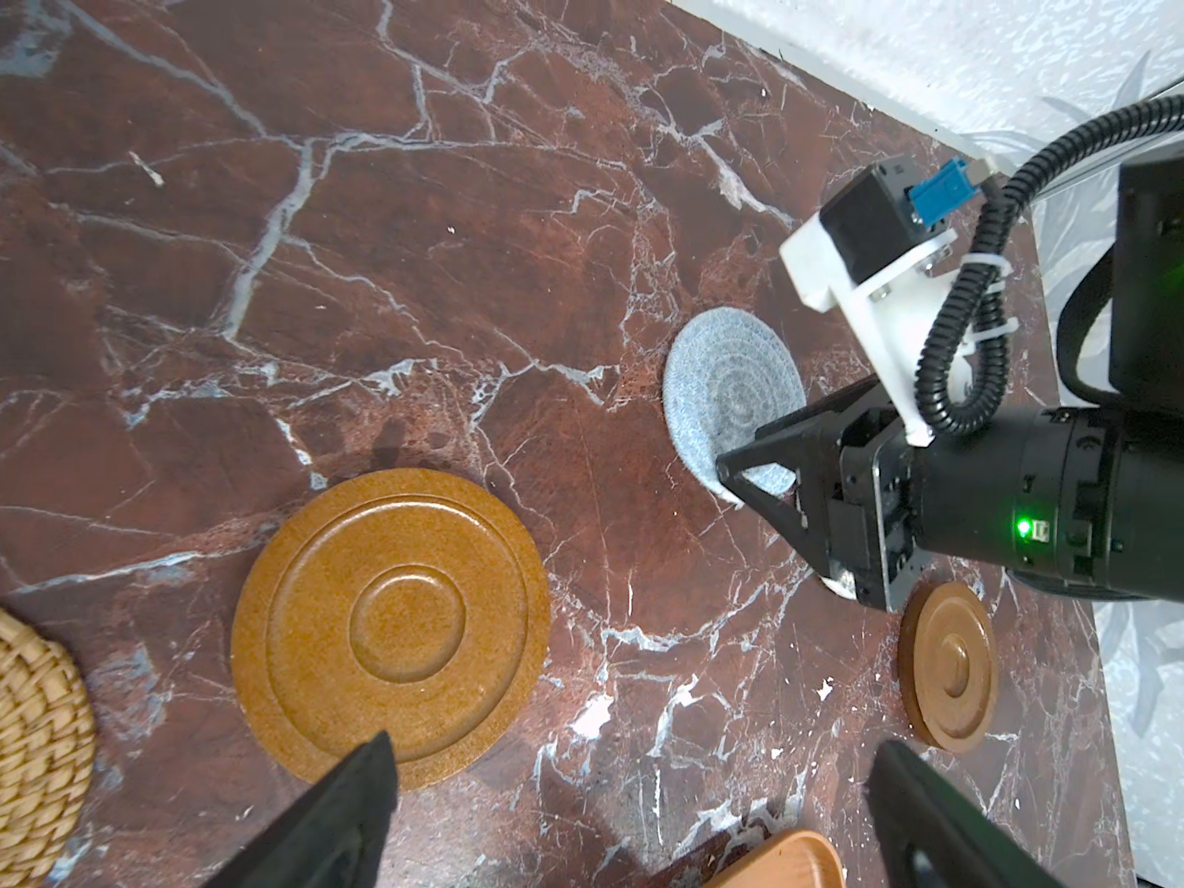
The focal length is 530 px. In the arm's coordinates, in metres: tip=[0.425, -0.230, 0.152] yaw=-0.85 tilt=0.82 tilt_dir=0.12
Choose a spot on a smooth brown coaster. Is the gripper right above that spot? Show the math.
Smooth brown coaster: pixel (390, 633)
Spot straight below the gripper: (446, 667)
Error right in the picture ~ -0.021 m
Error up in the picture ~ 0.013 m
Picture right, in the arm's axes = (cos(yaw), sin(yaw)) = (cos(-0.85), sin(-0.85)) = (0.660, -0.751)
Picture up, in the arm's axes = (-sin(yaw), cos(yaw)) = (0.751, 0.660)
Move = error right * picture right + error up * picture up = -0.021 * (0.660, -0.751) + 0.013 * (0.751, 0.660) = (-0.004, 0.024) m
New position = tip + move = (0.425, -0.230) + (-0.004, 0.024) = (0.421, -0.206) m
Length of the move = sqrt((-0.004)**2 + 0.024**2) = 0.024 m
Lined up (within 0.02 m)? 0.024 >= 0.02, so no
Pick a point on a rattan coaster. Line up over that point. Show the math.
Rattan coaster: pixel (28, 741)
Spot straight below the gripper: (446, 667)
Error right in the picture ~ -0.111 m
Error up in the picture ~ -0.009 m
Picture right, in the arm's axes = (cos(yaw), sin(yaw)) = (cos(-0.85), sin(-0.85)) = (0.660, -0.751)
Picture up, in the arm's axes = (-sin(yaw), cos(yaw)) = (0.751, 0.660)
Move = error right * picture right + error up * picture up = -0.111 * (0.660, -0.751) + (-0.009) * (0.751, 0.660) = (-0.080, 0.077) m
New position = tip + move = (0.425, -0.230) + (-0.080, 0.077) = (0.345, -0.153) m
Length of the move = sqrt((-0.080)**2 + 0.077**2) = 0.111 m
Already lined up (within 0.02 m)? 0.111 >= 0.02, so no
